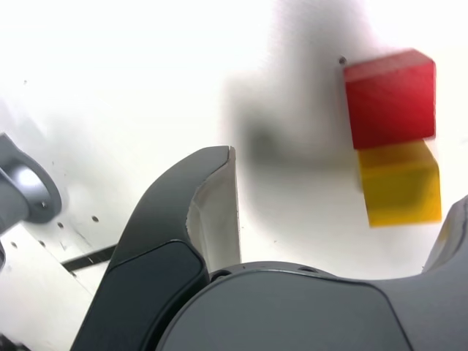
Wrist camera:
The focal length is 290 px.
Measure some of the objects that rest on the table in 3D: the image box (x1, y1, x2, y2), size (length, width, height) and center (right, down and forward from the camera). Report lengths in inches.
1. red cube: [344, 50, 435, 149]; [1.6, 1.5, 1.7]; [3.4, -1.8, 6.4] in

